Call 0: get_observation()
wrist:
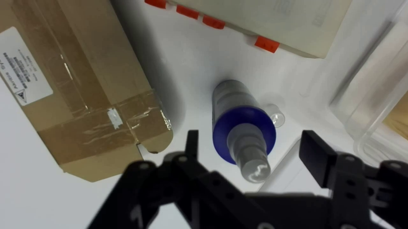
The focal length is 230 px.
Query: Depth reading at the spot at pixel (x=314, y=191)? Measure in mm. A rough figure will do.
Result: 348 millimeters
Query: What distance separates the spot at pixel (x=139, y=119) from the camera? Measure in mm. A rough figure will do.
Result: 263 millimeters
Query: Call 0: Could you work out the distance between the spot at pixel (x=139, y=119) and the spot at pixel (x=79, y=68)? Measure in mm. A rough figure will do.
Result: 81 millimeters
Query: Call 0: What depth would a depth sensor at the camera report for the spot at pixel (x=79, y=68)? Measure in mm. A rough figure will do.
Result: 244 millimeters
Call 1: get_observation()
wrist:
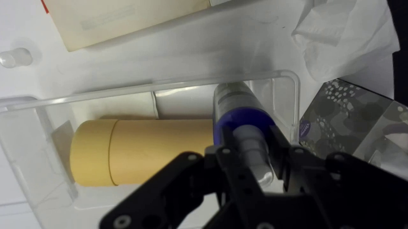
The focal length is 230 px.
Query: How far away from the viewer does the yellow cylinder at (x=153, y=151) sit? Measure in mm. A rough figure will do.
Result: 298 millimeters
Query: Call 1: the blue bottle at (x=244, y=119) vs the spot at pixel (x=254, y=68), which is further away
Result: the spot at pixel (x=254, y=68)
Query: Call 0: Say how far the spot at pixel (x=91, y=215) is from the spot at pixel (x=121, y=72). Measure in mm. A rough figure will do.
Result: 259 millimeters
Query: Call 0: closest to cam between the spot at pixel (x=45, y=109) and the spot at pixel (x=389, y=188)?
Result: the spot at pixel (x=389, y=188)
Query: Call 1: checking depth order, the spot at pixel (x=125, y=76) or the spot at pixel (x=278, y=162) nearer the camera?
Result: the spot at pixel (x=278, y=162)
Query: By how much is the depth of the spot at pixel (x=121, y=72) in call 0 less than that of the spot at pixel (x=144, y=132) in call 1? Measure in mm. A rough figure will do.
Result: 61 millimeters
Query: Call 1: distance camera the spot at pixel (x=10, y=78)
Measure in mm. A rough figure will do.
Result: 337 millimeters
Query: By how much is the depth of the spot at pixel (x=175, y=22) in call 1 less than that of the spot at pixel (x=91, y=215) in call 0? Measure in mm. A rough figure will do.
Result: 50 millimeters
